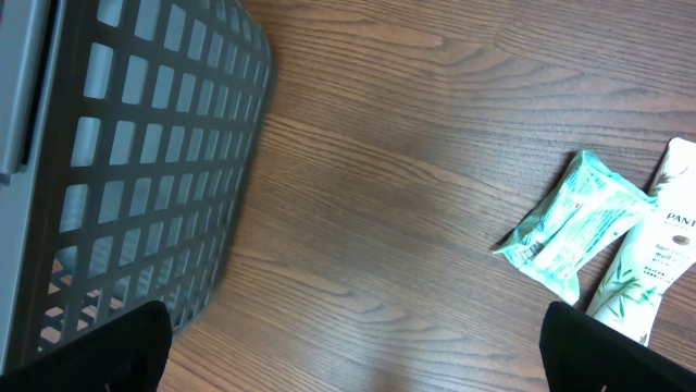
**Question:** Work out how far the spot at (277, 218) is from the camera's viewpoint.
**Answer:** Roughly 416 millimetres

**Question:** Compared with the spot at (143, 173), is the spot at (666, 123) farther from the camera?
**Answer:** Yep

**Question:** Camera-to-spot at (576, 132) range?
**Answer:** Roughly 332 millimetres

**Question:** Where along the depth axis is the spot at (392, 292), counting from the camera?
**Answer:** Roughly 391 millimetres

**Question:** The spot at (472, 338) and the spot at (98, 103): which is further from the camera?
**Answer:** The spot at (472, 338)

**Question:** Report the point-to-point distance between the spot at (576, 132) and the spot at (277, 218).
**Answer:** Roughly 323 millimetres

